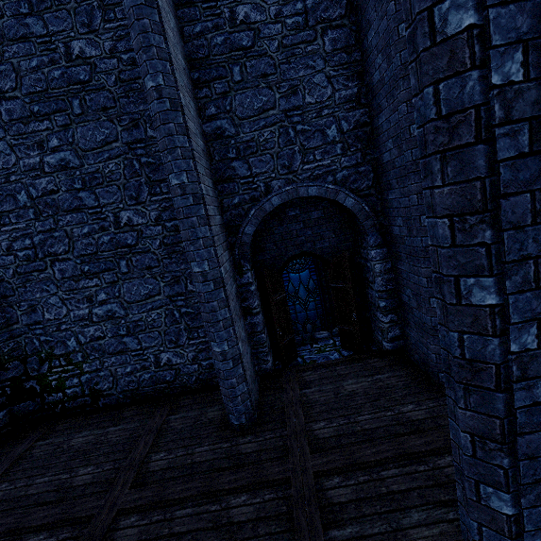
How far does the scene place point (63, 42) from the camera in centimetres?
627

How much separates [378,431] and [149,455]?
415 centimetres

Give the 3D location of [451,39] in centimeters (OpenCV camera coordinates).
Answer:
(96, -122, 156)

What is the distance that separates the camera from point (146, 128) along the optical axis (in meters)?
6.55

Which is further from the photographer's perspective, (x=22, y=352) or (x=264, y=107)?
(x=22, y=352)

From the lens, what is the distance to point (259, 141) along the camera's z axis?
6.58 metres

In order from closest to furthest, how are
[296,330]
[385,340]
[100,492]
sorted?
[100,492]
[385,340]
[296,330]

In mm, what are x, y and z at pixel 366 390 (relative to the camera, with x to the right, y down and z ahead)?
(1982, 2461, 6186)

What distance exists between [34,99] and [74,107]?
0.83 metres

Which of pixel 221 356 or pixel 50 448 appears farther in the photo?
pixel 50 448

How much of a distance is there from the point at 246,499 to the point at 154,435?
270 cm

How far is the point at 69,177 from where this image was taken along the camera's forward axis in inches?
266

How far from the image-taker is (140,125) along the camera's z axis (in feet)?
21.5

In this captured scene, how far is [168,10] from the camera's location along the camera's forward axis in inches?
211

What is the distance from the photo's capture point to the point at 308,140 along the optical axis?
21.6 ft

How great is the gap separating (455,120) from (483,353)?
140 centimetres

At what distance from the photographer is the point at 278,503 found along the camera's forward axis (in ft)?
13.8

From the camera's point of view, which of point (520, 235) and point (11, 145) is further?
point (11, 145)

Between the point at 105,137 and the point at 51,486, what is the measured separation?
6793 mm

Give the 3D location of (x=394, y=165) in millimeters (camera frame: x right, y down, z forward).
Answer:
(2391, -2021, 5757)

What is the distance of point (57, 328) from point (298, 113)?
7.50 m

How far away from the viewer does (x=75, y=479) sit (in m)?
5.50

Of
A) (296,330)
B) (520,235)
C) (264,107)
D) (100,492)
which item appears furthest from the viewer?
(296,330)
